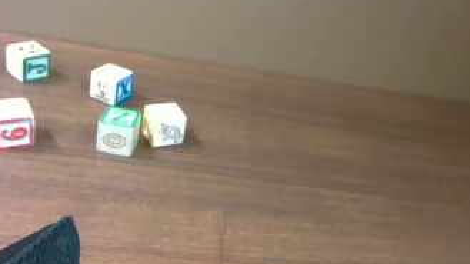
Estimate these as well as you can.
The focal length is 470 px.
1. Would the green-faced cube at (119, 122) make it through a 0.022m-wide passage? Reply YES or NO.
NO.
2. Camera-to-green-faced cube at (119, 122) range? I need it in meters. Reply in plain English.
0.401m.
